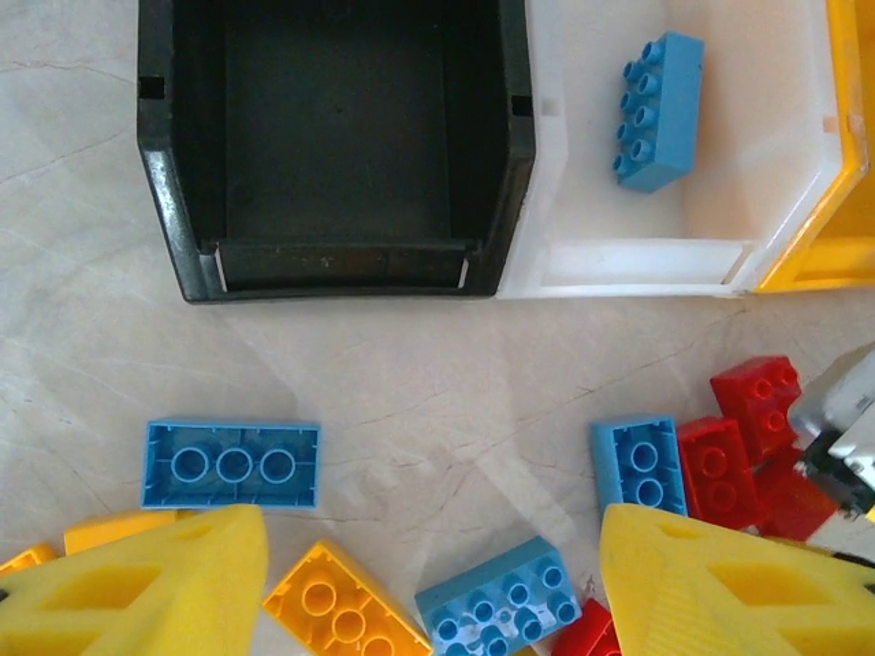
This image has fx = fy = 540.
Quick one: fingertip distance to the black bin @ x=335, y=260?
a) 0.26 m
b) 0.13 m
b)
If the end effector should aim straight at the white bin @ x=644, y=260, what in-plane move is needed?
a) 0.09 m right, then 0.00 m up
b) 0.09 m left, then 0.00 m up
a)
Please report the distance between the fingertips and the orange brick @ x=339, y=611.
a) 0.14 m
b) 0.41 m
c) 0.24 m
d) 0.69 m
a)
What's the remaining forward stroke to the white bin @ x=644, y=260?
a) 0.07 m
b) 0.14 m
c) 0.29 m
d) 0.04 m
b)
Please estimate how far the flat blue brick @ x=233, y=466 lies ahead of the gripper tips along its pointing axis.
a) 0.09 m
b) 0.18 m
c) 0.35 m
a)
